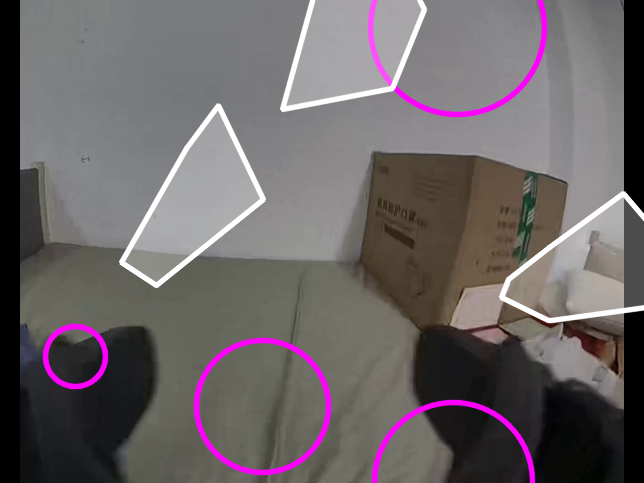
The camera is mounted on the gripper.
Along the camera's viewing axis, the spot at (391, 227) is 99 cm out.
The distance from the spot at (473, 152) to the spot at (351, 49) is 81 cm.
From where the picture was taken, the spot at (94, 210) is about 89 cm away.
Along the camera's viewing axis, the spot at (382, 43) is 97 cm out.
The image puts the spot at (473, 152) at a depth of 126 cm.
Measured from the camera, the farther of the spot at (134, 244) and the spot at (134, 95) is the spot at (134, 244).
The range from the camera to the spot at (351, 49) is 96 cm.
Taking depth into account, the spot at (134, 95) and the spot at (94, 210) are 53 cm apart.
